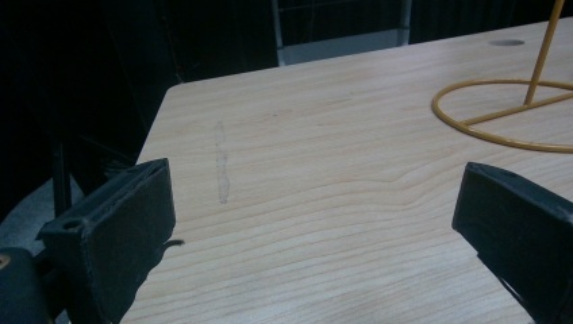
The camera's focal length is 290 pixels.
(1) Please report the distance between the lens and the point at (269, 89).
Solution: 415 millimeters
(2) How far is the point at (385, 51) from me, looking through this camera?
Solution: 514 millimeters
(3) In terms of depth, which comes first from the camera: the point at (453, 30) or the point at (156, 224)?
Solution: the point at (156, 224)
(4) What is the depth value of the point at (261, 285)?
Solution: 151 millimeters
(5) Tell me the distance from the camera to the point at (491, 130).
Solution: 253 millimeters
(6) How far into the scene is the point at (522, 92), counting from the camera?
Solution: 310 millimeters
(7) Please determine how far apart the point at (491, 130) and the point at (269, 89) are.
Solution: 270 millimeters
